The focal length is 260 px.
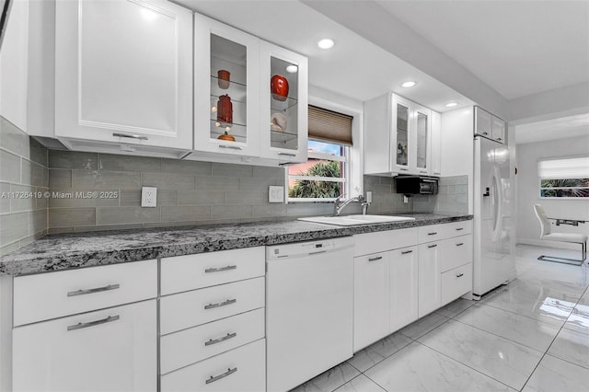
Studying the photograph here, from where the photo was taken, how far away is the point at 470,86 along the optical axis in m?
2.83

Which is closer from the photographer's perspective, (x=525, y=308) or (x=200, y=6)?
(x=200, y=6)

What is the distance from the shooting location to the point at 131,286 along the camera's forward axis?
979mm

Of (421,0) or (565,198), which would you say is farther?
(565,198)

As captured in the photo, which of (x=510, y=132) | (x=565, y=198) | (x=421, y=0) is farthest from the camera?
(x=565, y=198)

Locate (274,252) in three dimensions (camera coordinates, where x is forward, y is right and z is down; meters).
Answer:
(1.34, -0.10, 0.29)

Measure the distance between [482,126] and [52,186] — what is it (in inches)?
153

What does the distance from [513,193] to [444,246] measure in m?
1.89

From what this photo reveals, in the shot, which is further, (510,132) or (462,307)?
(510,132)

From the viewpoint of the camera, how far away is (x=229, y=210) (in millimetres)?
1869

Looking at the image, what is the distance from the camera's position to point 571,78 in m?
2.94

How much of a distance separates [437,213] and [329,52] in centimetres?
238

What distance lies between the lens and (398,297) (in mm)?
2002

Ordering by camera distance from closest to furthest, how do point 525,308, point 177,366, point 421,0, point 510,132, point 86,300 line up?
point 86,300
point 177,366
point 421,0
point 525,308
point 510,132

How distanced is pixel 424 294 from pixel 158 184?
226cm

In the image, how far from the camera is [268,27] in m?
1.58

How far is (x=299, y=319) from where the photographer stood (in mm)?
1425

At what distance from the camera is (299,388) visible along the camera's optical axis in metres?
1.53

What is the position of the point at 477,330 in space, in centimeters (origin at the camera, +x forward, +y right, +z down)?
(222, 156, 115)

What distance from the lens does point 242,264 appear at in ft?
4.07

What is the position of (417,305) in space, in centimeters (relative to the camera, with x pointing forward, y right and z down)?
(217, 103, 92)

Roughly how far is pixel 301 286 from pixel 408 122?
217 centimetres

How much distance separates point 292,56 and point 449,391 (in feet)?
7.63
